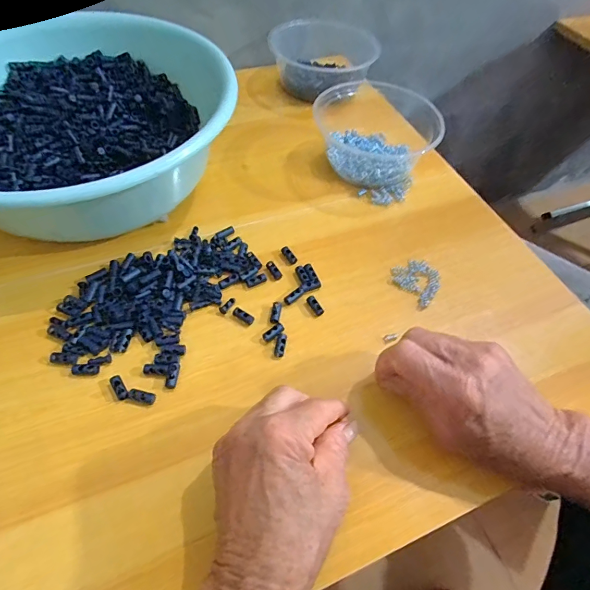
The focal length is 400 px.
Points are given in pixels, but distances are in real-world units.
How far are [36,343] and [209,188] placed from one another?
21.8cm

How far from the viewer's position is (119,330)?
32.1cm

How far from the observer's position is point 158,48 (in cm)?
44.9

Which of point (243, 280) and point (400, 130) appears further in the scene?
point (400, 130)

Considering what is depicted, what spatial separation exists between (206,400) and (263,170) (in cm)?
27.1

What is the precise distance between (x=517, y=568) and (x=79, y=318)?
78.7 cm

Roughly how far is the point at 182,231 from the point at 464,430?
294 millimetres

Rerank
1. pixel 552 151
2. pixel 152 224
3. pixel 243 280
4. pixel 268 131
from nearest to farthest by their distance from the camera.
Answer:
pixel 243 280
pixel 152 224
pixel 268 131
pixel 552 151

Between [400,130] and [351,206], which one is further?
[400,130]

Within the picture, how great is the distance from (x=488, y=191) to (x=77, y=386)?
45.79 inches

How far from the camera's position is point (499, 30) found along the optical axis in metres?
0.78

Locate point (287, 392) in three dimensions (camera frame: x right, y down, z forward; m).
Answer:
(-0.005, 0.064, 0.260)

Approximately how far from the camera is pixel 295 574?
0.19 meters

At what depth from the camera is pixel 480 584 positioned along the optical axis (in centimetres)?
66.5

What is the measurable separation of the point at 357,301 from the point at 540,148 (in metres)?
1.02

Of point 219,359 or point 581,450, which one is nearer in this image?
point 581,450

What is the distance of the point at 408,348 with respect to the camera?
26.7 cm

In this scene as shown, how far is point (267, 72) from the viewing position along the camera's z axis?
587 mm

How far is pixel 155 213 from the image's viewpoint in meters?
0.39

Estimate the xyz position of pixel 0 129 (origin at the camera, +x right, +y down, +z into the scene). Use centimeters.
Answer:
(-29.9, -16.8, 40.7)

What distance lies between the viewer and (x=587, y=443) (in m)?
0.25

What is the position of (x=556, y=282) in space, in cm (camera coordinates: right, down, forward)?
(24.9, -1.2, 38.1)

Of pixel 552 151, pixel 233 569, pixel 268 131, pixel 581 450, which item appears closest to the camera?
pixel 233 569
